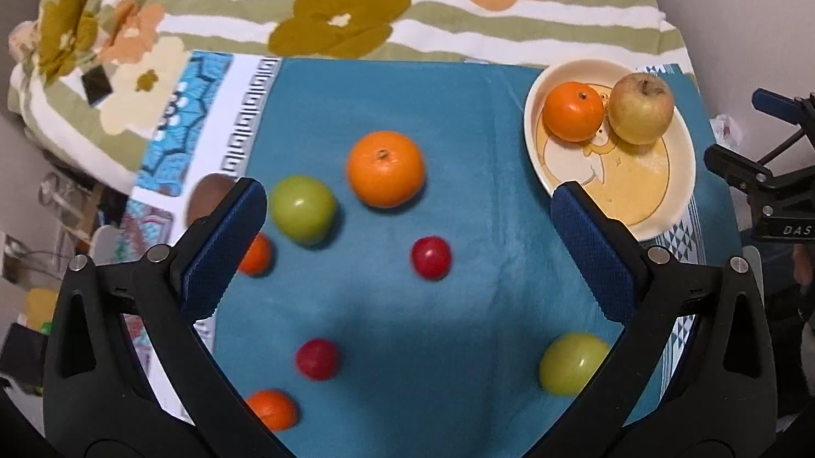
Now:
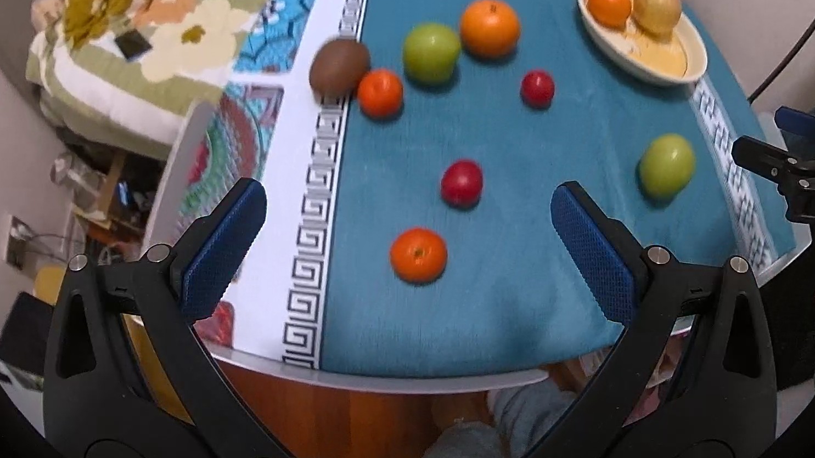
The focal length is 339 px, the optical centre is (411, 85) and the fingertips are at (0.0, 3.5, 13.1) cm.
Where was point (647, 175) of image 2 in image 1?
[542, 377]
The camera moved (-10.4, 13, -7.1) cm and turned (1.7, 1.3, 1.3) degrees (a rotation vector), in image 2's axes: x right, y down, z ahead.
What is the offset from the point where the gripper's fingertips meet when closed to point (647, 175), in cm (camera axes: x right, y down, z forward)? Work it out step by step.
Match in image 1: (542, 377)
Lens distortion: too large to triangulate
Depth ≈ 22.2 cm
Right of the camera ≈ 19.5 cm
Down from the camera ≈ 7.4 cm
From the fingertips = (right, down, depth) - fingertips = (19.5, 7.4, 22.2) - (0.0, 3.5, 13.1) = (19.5, 3.9, 9.1) cm
If I closed now, would that point be between the fingertips? no
